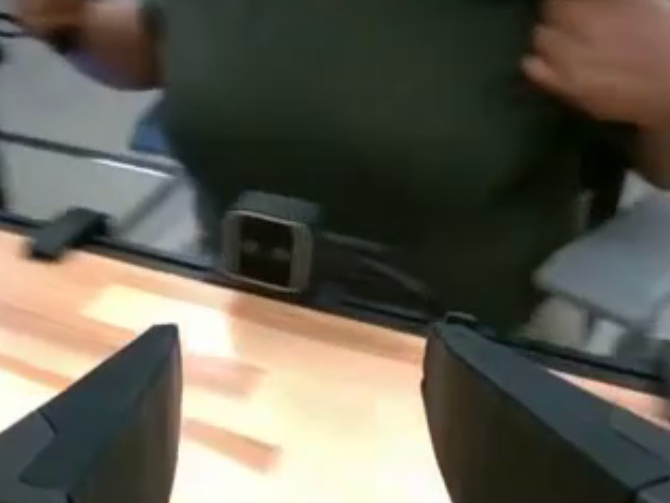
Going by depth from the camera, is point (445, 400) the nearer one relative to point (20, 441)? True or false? False.
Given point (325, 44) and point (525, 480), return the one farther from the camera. Point (325, 44).
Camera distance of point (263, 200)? 15.4 inches.
